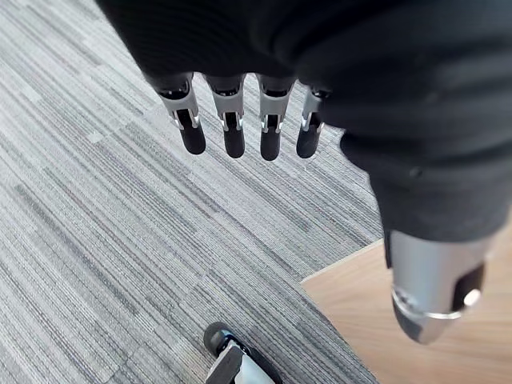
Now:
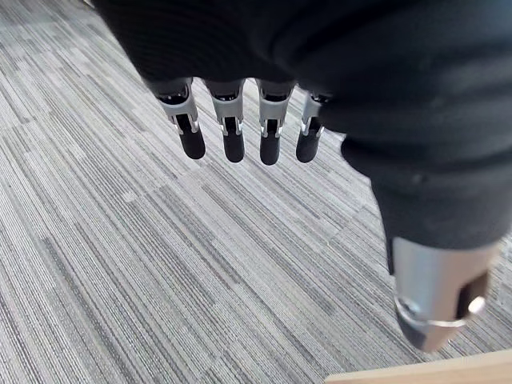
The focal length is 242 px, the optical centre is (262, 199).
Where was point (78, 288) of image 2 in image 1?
[60, 228]
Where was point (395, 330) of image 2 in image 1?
[367, 239]
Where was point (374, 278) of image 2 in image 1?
[349, 197]
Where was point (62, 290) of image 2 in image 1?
[44, 231]
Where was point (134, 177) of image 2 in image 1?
[96, 116]
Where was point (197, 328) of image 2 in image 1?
[181, 253]
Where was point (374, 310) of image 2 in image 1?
[349, 224]
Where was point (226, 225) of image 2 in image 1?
[201, 158]
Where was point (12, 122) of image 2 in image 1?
out of view
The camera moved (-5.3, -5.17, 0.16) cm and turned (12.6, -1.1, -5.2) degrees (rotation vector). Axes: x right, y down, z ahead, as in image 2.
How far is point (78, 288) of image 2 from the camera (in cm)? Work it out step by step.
Same point in image 1: (60, 228)
Lens distortion: small
Without the rotation = (60, 228) rotated by (-12.6, 1.1, 5.2) degrees = (55, 264)
Disparity in y = 264 - 288 = -24 px
Pixels from centre = 264 - 199 = 65 px
Depth = (focal length * move down - pixels from centre * move ahead) / disparity = (242 * (-5.17) - 65 * 0.16) / (-24) = (-1251.14 - 10.4) / (-24) = -1261.54 / (-24) = 52.6 cm
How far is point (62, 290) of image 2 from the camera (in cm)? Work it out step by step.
Same point in image 1: (44, 231)
Lens distortion: small
Without the rotation = (44, 231) rotated by (-12.6, 1.1, 5.2) degrees = (38, 266)
Disparity in x = 38 - 62 = -24 px
Pixels from centre = 38 - 262 = -224 px
Depth = (focal length * move right - pixels from centre * move ahead) / disparity = (242 * (-5.3) - (-224) * 0.16) / (-24) = (-1282.6 - (-35.84)) / (-24) = -1246.76 / (-24) = 51.9 cm
